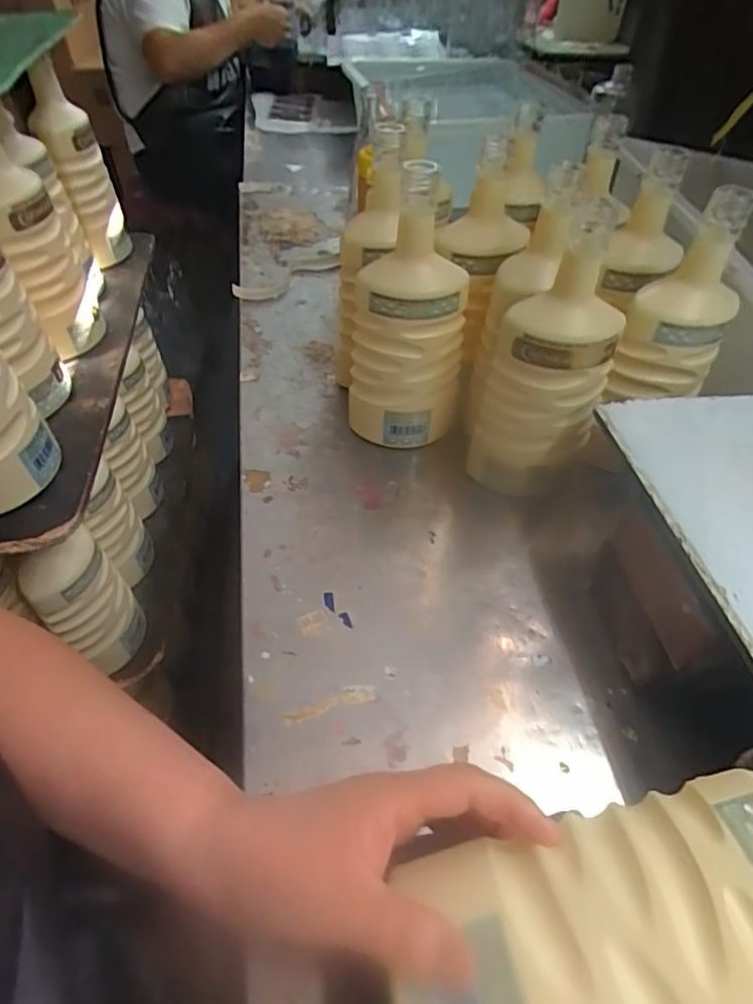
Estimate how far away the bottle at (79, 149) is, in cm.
68.0
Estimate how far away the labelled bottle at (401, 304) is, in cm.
54.3
